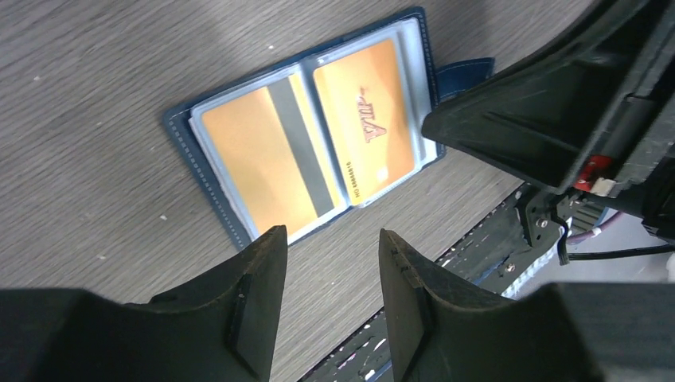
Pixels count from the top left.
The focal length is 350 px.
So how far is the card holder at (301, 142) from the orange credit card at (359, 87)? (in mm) 45 mm
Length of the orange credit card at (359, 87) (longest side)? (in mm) 86 mm
